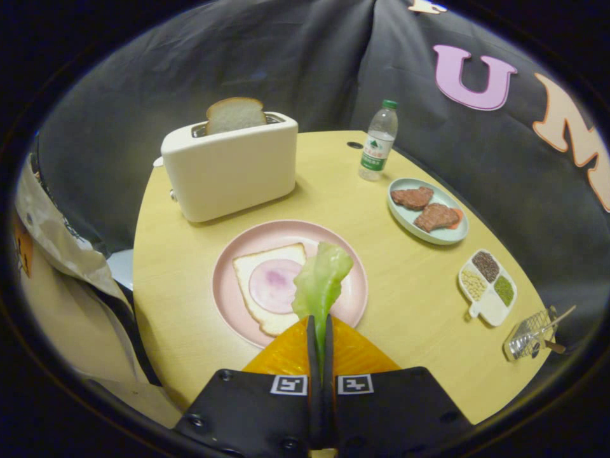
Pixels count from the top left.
Checking the table at column 407, row 299 against the surface at column 387, row 177, the farther from the camera turns out to be the surface at column 387, row 177.
Checking the surface at column 391, row 217 against the round pale pink ham slice at column 271, row 286, the farther from the camera turns out to be the surface at column 391, row 217.
Checking the surface at column 165, row 316 against the surface at column 318, row 102, the farther from the camera turns out to be the surface at column 318, row 102.
Checking the surface at column 183, row 215 against the pink plate at column 229, row 299, the farther from the camera turns out to be the surface at column 183, row 215.
Checking the surface at column 447, row 198 against the surface at column 274, row 381, the farther from the camera turns out to be the surface at column 447, row 198.
Measured point to point, the round pale pink ham slice at column 271, row 286 and the table at column 407, row 299 are 0.20 meters apart.
